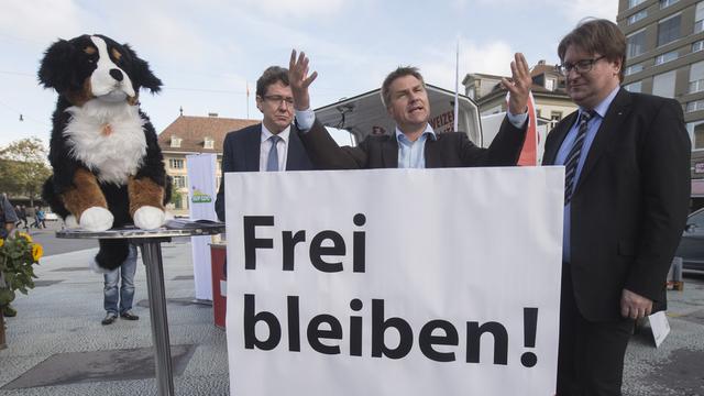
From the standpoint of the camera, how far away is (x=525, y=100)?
1.32 meters

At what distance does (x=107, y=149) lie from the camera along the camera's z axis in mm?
1341

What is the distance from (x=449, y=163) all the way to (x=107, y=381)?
264cm

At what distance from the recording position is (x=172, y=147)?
4138cm

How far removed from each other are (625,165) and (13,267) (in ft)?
14.0

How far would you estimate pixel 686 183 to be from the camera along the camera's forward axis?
130 cm

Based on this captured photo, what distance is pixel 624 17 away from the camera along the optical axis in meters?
23.3

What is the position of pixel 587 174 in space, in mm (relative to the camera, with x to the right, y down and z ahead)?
(892, -89, 1397)

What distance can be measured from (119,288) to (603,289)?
440 centimetres

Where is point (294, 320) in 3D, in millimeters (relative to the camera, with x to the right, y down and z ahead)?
(-182, 386, 1162)

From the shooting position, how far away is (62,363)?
2770 millimetres

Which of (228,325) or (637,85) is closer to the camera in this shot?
(228,325)

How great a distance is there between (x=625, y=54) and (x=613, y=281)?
88 cm

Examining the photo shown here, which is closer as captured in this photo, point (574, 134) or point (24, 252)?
point (574, 134)

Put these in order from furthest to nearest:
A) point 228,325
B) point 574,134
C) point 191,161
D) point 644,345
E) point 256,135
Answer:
point 191,161 → point 644,345 → point 256,135 → point 574,134 → point 228,325

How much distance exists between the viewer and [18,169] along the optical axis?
1167 inches

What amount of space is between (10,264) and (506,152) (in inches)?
154

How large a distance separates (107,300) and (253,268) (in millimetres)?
3447

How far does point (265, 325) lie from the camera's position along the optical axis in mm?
1175

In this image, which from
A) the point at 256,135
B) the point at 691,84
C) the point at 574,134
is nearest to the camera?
the point at 574,134

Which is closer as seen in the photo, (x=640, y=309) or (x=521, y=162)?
(x=640, y=309)

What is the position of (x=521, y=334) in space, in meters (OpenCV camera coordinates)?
(0.49, 0.39, 1.07)

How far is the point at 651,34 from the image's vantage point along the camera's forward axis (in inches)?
847
